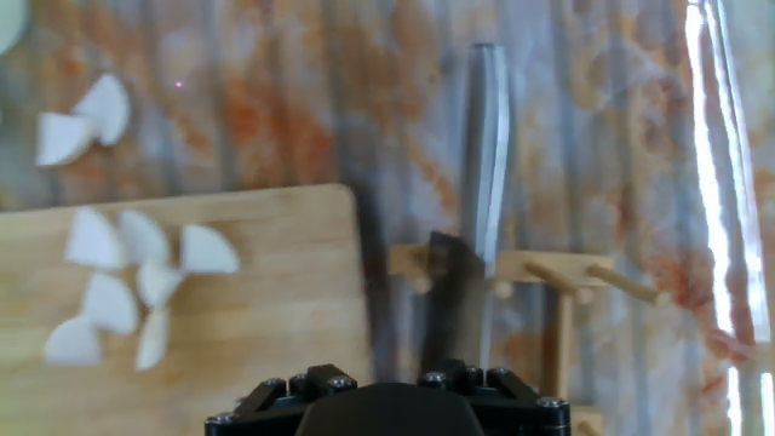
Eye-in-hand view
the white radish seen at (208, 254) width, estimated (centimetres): 3
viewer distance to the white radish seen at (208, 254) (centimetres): 36
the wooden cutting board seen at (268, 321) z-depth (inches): 15
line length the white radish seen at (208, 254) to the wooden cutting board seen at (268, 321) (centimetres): 6
